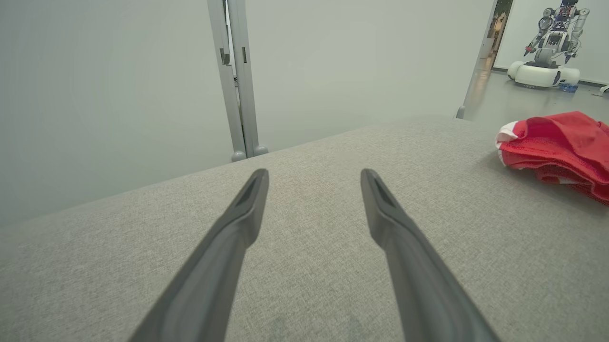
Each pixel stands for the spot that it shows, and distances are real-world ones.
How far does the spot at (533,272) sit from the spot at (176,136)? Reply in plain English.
About 634 mm, straight-line.
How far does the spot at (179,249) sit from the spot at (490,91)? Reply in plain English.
About 3072 mm, straight-line.
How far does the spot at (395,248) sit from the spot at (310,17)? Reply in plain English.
About 647 mm, straight-line.
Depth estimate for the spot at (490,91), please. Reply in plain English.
Approximately 2347 mm.
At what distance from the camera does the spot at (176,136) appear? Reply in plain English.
Looks like 549 mm.
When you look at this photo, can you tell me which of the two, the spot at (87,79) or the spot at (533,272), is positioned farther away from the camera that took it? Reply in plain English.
The farther one is the spot at (87,79).
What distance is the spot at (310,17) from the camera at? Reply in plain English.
That's 584 mm.
